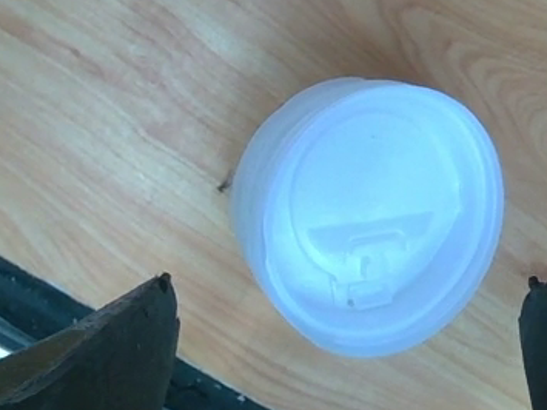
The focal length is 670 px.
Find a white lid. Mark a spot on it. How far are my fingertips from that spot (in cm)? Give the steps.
Where the fingertips would meet: at (347, 295), depth ≈ 14.9 cm
White lid: at (367, 181), depth ≈ 22.3 cm
Ahead = object depth - fingertip depth = 22.3 - 14.9 = 7.4 cm
Right of the fingertips ≈ 0.6 cm
Down from the fingertips ≈ -3.0 cm
Distance = √(ahead² + right² + down²) = √(7.4² + 0.6² + (-3.0)²) = 8.0 cm
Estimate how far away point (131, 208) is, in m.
0.263
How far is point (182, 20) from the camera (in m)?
0.247
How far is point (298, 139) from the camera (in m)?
0.204
